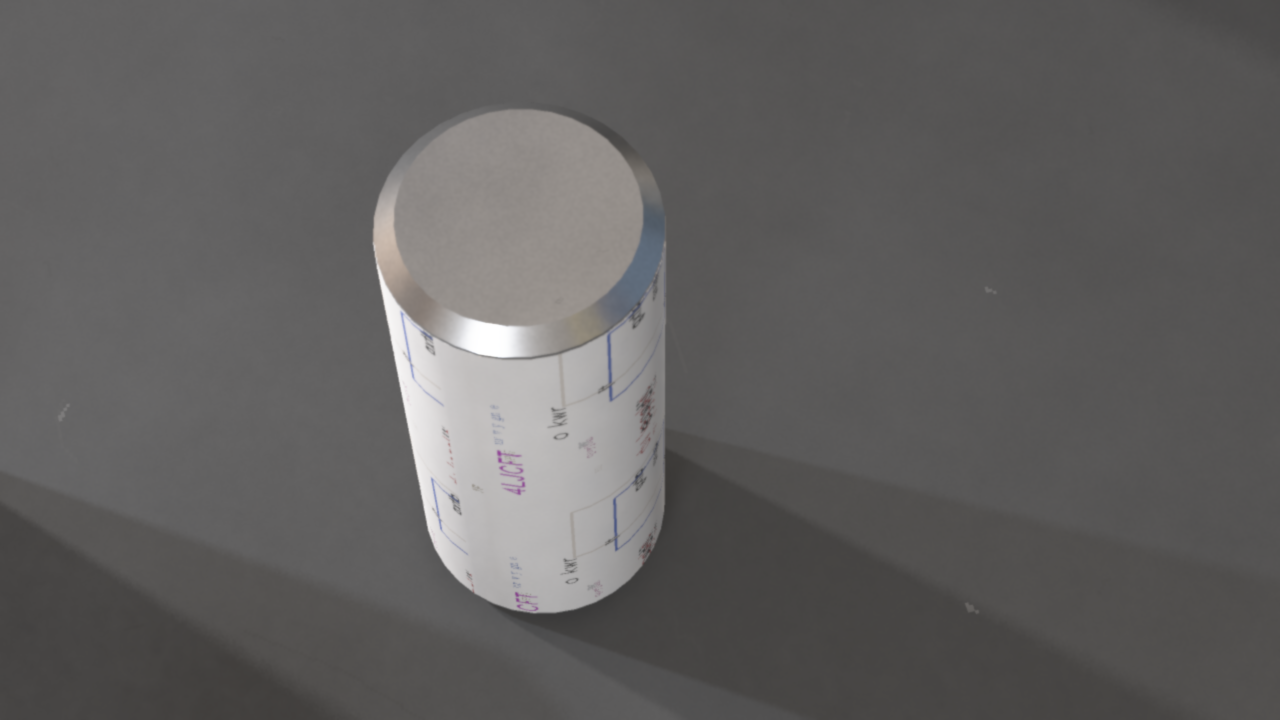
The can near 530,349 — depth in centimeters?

48.0

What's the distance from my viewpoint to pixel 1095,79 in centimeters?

65.8

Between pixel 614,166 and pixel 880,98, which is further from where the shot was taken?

pixel 880,98

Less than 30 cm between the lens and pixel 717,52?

no

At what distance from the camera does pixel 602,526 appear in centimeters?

55.9

